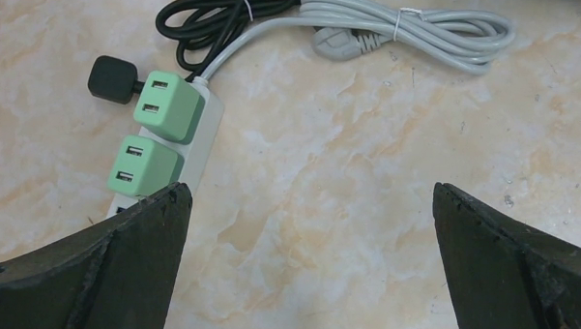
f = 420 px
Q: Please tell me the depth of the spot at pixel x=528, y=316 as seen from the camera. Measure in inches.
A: Depth: 3.3 in.
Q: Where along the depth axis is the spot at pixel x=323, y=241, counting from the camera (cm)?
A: 31.8 cm or so.
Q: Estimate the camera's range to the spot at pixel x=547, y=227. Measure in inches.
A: It's about 11.3 in away.
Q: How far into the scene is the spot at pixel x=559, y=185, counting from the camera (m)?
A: 0.292 m.
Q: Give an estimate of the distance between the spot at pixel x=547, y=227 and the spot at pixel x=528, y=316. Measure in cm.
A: They're about 24.4 cm apart.
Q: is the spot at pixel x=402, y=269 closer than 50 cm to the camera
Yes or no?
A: yes
